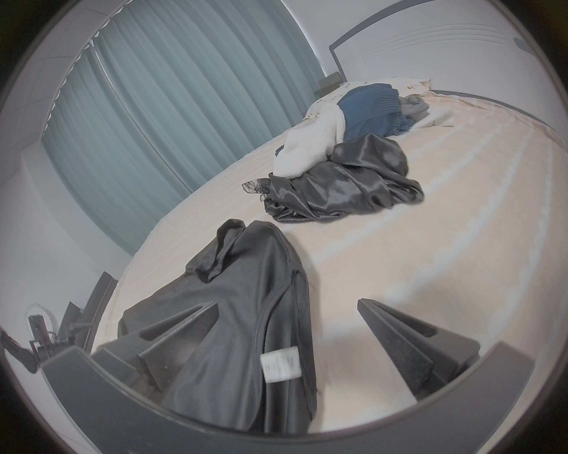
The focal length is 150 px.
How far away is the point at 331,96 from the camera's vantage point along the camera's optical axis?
2.294 ft

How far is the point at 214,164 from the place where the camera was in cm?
135.2

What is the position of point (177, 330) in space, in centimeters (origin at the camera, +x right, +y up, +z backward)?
(-4.8, -4.7, -5.2)

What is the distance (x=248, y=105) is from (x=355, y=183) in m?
1.43

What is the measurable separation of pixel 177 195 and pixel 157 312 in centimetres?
160.7

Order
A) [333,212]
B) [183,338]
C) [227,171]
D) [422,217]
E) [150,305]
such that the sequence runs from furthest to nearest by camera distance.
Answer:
1. [227,171]
2. [150,305]
3. [333,212]
4. [422,217]
5. [183,338]

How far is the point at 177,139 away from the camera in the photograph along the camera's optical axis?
113.2 centimetres

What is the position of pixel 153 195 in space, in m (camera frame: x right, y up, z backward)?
(-1.445, 0.352, -1.379)

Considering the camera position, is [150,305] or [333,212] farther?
[150,305]

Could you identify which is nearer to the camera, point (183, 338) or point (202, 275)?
point (183, 338)

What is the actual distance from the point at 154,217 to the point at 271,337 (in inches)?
82.84

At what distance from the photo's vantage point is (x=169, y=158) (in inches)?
47.81

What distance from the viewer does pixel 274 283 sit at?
0.16 metres

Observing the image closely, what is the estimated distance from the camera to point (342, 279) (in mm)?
137

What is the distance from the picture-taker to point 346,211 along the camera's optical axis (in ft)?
0.59

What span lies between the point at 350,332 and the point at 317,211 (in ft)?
0.47

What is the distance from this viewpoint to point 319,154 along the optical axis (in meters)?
0.22

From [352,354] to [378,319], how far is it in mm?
52

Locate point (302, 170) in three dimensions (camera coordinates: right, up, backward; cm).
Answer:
(3.1, 9.1, -23.8)

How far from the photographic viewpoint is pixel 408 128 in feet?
0.82

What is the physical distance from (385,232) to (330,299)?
90 mm

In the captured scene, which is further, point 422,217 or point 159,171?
point 159,171

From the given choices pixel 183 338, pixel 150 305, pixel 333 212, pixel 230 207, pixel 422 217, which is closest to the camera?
pixel 183 338
